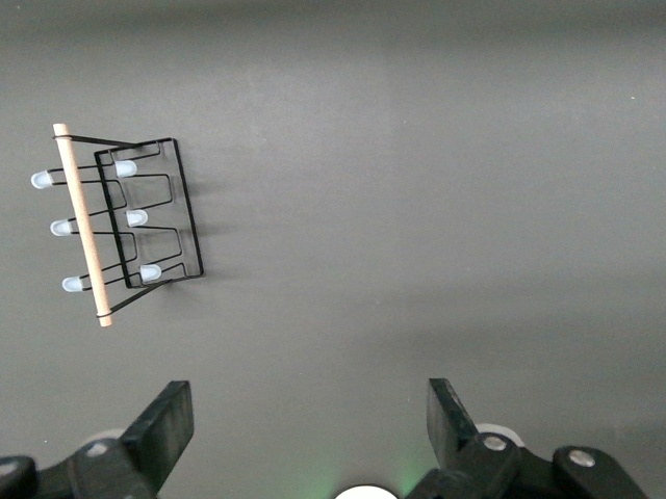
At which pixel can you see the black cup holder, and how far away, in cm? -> (x=130, y=224), 52 cm
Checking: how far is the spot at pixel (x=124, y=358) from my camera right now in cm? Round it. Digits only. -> 70
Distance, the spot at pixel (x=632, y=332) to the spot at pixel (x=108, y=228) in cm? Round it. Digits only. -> 89
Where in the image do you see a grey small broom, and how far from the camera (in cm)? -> Not visible.
